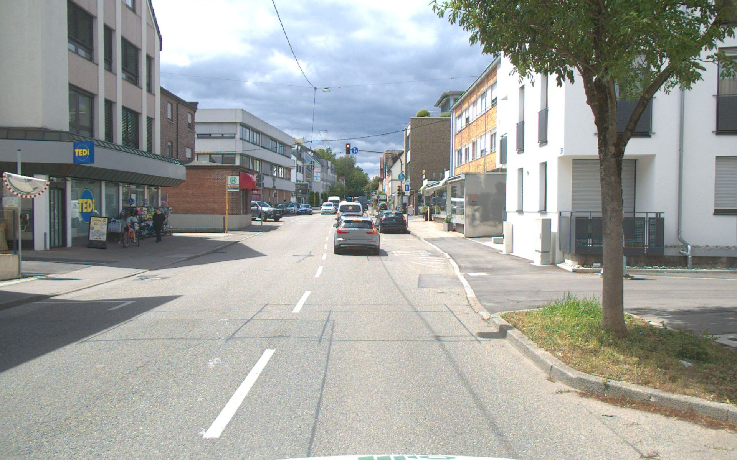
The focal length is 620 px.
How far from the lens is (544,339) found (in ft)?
24.6

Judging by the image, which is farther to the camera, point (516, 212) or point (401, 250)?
point (401, 250)

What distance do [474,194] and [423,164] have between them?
38.3m

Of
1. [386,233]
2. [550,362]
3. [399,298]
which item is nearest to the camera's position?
[550,362]

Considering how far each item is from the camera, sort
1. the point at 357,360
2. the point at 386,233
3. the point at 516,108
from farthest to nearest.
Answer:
the point at 386,233 → the point at 516,108 → the point at 357,360

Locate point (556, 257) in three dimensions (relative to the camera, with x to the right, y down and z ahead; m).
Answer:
(5.66, 0.94, 19.30)

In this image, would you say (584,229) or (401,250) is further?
(401,250)

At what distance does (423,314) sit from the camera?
1016cm

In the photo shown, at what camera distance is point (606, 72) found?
6.49 metres

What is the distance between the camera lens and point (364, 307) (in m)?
11.1

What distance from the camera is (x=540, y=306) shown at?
9749 millimetres

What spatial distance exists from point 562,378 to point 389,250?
21851 millimetres

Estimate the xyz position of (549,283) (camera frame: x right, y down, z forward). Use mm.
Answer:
(4167, 1296, 14755)

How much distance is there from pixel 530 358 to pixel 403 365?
147 cm

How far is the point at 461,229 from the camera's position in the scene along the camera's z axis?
37.7 meters

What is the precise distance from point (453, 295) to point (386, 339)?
4934mm

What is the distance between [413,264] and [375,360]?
14033 millimetres

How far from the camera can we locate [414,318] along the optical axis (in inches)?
388

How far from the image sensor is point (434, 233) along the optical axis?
38119 millimetres

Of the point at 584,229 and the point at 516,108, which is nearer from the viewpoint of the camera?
the point at 584,229

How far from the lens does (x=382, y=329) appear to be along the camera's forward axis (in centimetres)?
879

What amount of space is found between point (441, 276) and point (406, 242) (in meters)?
15.9

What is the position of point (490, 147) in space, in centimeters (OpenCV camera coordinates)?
(761, -497, 4077)
